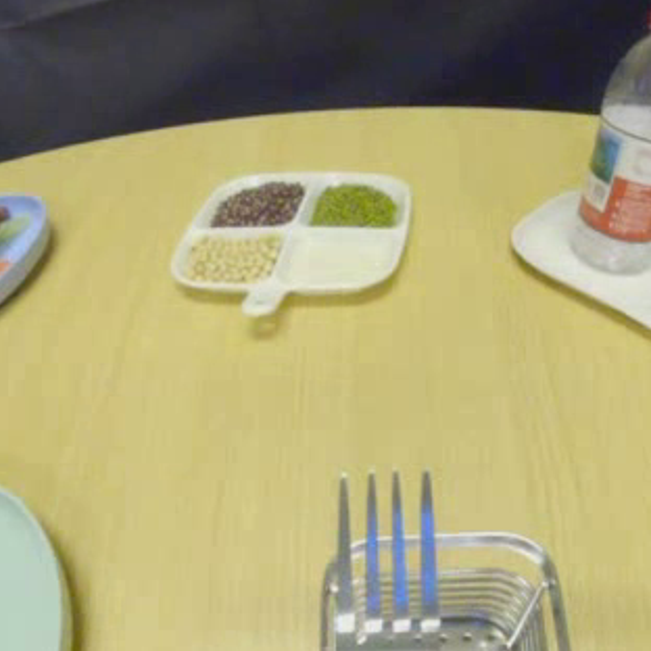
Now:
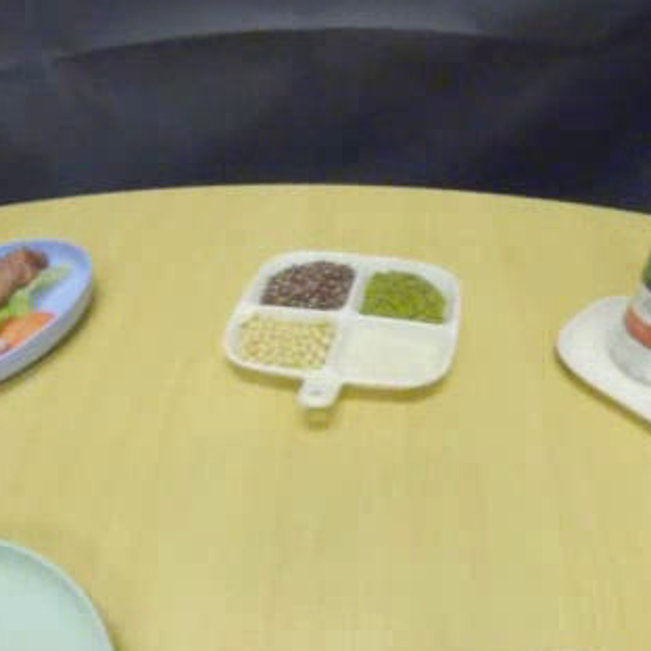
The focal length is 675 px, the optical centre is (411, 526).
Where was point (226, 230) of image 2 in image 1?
[177, 165]
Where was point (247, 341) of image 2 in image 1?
[195, 262]
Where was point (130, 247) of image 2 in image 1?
[85, 191]
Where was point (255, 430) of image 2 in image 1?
[204, 346]
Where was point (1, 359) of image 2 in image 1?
out of view
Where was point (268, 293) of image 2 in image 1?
[217, 217]
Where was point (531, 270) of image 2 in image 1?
[487, 174]
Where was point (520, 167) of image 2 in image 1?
[480, 82]
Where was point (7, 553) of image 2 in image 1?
out of view
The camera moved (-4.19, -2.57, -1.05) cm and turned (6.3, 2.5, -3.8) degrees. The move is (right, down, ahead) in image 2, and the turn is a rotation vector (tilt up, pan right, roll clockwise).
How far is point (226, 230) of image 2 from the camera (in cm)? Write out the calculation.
In image 1: (177, 165)
Lens distortion: too large to triangulate
Depth by eye ≈ 56.7 cm
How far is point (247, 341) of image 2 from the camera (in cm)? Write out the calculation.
In image 1: (195, 262)
Lens distortion: too large to triangulate
Depth by eye ≈ 44.0 cm
